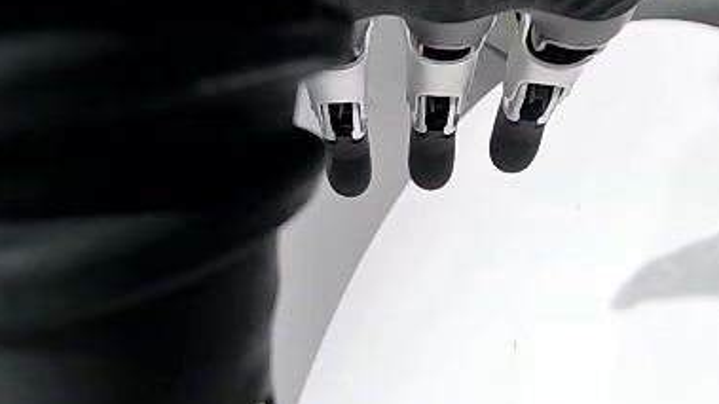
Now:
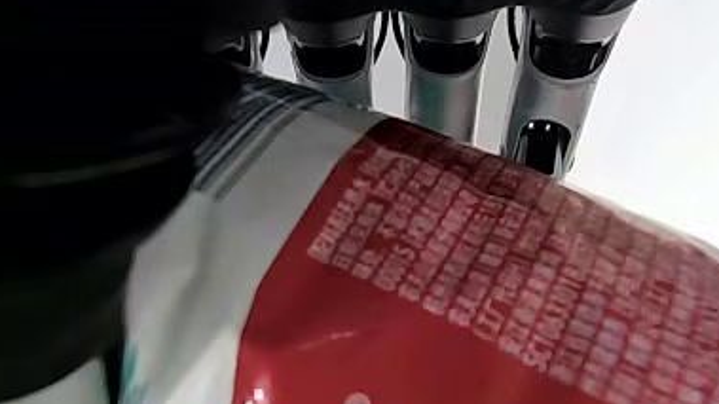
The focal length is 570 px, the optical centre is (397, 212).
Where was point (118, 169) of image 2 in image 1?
on the gripper
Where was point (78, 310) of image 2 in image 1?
on the gripper
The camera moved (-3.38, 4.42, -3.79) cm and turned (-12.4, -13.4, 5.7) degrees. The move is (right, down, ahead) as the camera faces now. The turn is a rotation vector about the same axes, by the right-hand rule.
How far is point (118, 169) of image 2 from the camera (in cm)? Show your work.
In image 1: it moves with the camera, so can't triangulate
Depth ≈ 5.2 cm
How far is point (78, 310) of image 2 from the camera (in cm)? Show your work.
In image 1: it moves with the camera, so can't triangulate
Depth ≈ 6.0 cm
